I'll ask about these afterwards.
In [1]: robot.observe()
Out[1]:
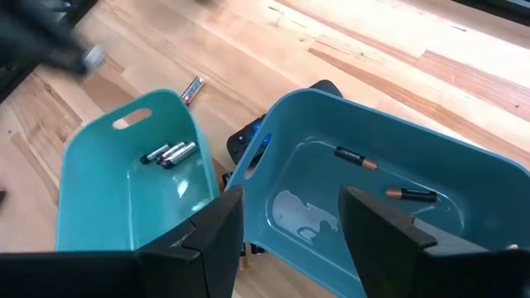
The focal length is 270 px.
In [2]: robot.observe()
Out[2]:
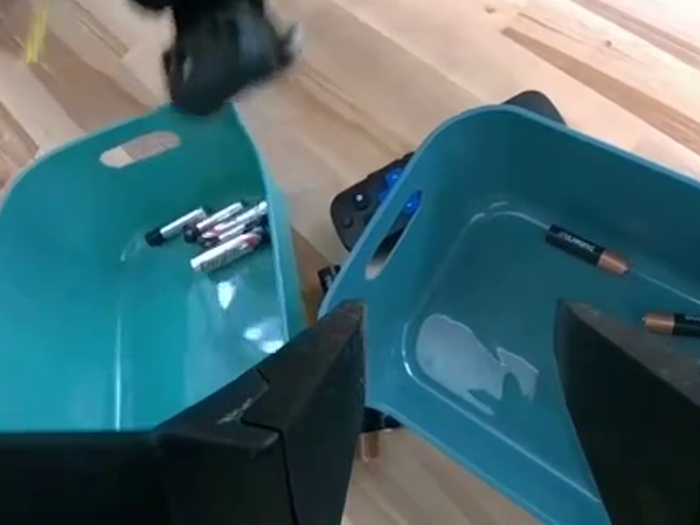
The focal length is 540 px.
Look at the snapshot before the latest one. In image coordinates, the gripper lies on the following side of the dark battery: left.
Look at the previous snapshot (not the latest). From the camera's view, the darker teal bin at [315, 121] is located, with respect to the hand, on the right.
